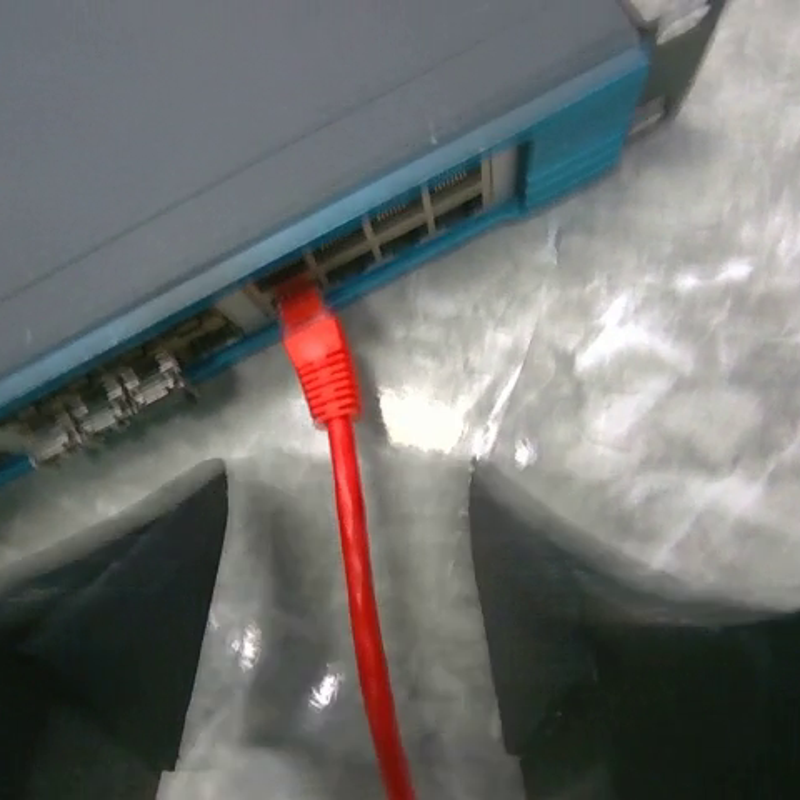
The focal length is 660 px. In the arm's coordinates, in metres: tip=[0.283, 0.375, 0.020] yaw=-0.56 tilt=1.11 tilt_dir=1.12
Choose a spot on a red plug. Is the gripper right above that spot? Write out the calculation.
Red plug: pixel (317, 357)
Where the gripper would land: (344, 478)
Offset right in the picture ≈ -0.002 m
Offset up in the picture ≈ 0.024 m
Picture right, in the arm's axes = (cos(yaw), sin(yaw)) = (cos(-0.56), sin(-0.56)) = (0.847, -0.531)
Picture up, in the arm's axes = (-sin(yaw), cos(yaw)) = (0.531, 0.847)
Move = offset right × picture right + offset up × picture up = -0.002 × (0.847, -0.531) + 0.024 × (0.531, 0.847) = (0.011, 0.021) m
Goal = tip + move = (0.283, 0.375) + (0.011, 0.021) = (0.294, 0.396) m
Distance to move = √(0.011² + 0.021²) = 0.024 m
Lined up (within 0.02 m)? 0.024 ≥ 0.02, so no
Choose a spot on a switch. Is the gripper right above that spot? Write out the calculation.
Switch: pixel (157, 167)
Where the gripper would land: (344, 478)
Offset right in the picture ≈ -0.031 m
Offset up in the picture ≈ 0.061 m
Picture right, in the arm's axes = (cos(yaw), sin(yaw)) = (cos(-0.56), sin(-0.56)) = (0.847, -0.531)
Picture up, in the arm's axes = (-sin(yaw), cos(yaw)) = (0.531, 0.847)
Move = offset right × picture right + offset up × picture up = -0.031 × (0.847, -0.531) + 0.061 × (0.531, 0.847) = (0.006, 0.068) m
Goal = tip + move = (0.283, 0.375) + (0.006, 0.068) = (0.289, 0.443) m
Distance to move = √(0.006² + 0.068²) = 0.068 m
Lined up (within 0.02 m)? 0.068 ≥ 0.02, so no
